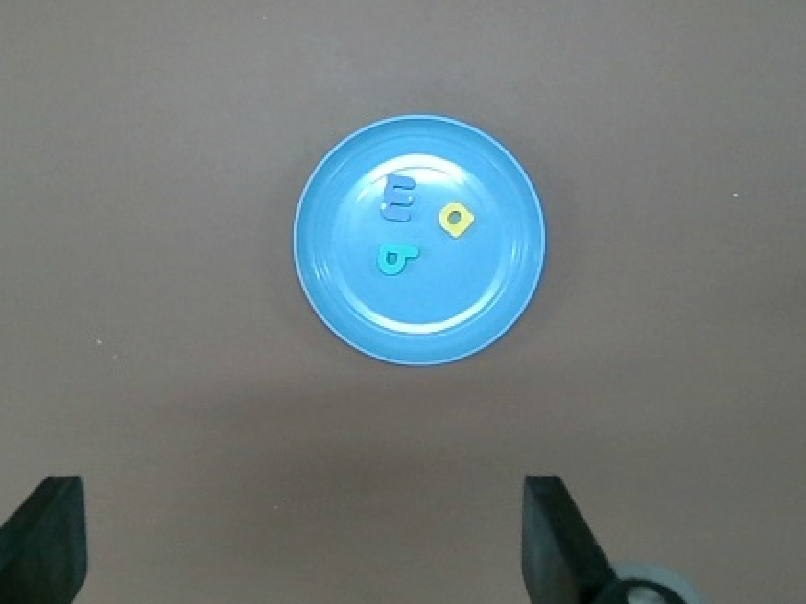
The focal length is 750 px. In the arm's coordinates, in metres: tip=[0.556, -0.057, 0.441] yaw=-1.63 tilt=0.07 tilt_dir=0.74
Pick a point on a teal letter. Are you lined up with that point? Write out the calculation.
Teal letter: pixel (396, 257)
Spot straight below the gripper: (371, 268)
Gap right in the picture ≈ 0.021 m
Gap up in the picture ≈ 0.008 m
Picture right, in the arm's axes = (cos(yaw), sin(yaw)) = (cos(-1.63), sin(-1.63)) = (-0.059, -0.998)
Picture up, in the arm's axes = (-sin(yaw), cos(yaw)) = (0.998, -0.059)
Move = gap right · picture right + gap up · picture up = 0.021 · (-0.059, -0.998) + 0.008 · (0.998, -0.059) = (0.007, -0.021) m
Target = tip + move = (0.556, -0.057) + (0.007, -0.021) = (0.563, -0.078) m
Distance to move = √(0.007² + (-0.021)²) = 0.022 m
Lined up (within 0.02 m)? 0.022 ≥ 0.02, so no
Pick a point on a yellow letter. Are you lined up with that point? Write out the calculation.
Yellow letter: pixel (457, 221)
Spot straight below the gripper: (371, 268)
Gap right in the picture ≈ 0.070 m
Gap up in the picture ≈ 0.037 m
Picture right, in the arm's axes = (cos(yaw), sin(yaw)) = (cos(-1.63), sin(-1.63)) = (-0.059, -0.998)
Picture up, in the arm's axes = (-sin(yaw), cos(yaw)) = (0.998, -0.059)
Move = gap right · picture right + gap up · picture up = 0.070 · (-0.059, -0.998) + 0.037 · (0.998, -0.059) = (0.033, -0.072) m
Target = tip + move = (0.556, -0.057) + (0.033, -0.072) = (0.589, -0.129) m
Distance to move = √(0.033² + (-0.072)²) = 0.079 m
Lined up (within 0.02 m)? 0.079 ≥ 0.02, so no
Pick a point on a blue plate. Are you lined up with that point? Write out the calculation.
Blue plate: pixel (492, 290)
Spot straight below the gripper: (371, 268)
Gap right in the picture ≈ 0.097 m
Gap up in the picture ≈ -0.019 m
Picture right, in the arm's axes = (cos(yaw), sin(yaw)) = (cos(-1.63), sin(-1.63)) = (-0.059, -0.998)
Picture up, in the arm's axes = (-sin(yaw), cos(yaw)) = (0.998, -0.059)
Move = gap right · picture right + gap up · picture up = 0.097 · (-0.059, -0.998) + (-0.019) · (0.998, -0.059) = (-0.025, -0.096) m
Target = tip + move = (0.556, -0.057) + (-0.025, -0.096) = (0.531, -0.153) m
Distance to move = √((-0.025)² + (-0.096)²) = 0.099 m
Lined up (within 0.02 m)? 0.099 ≥ 0.02, so no
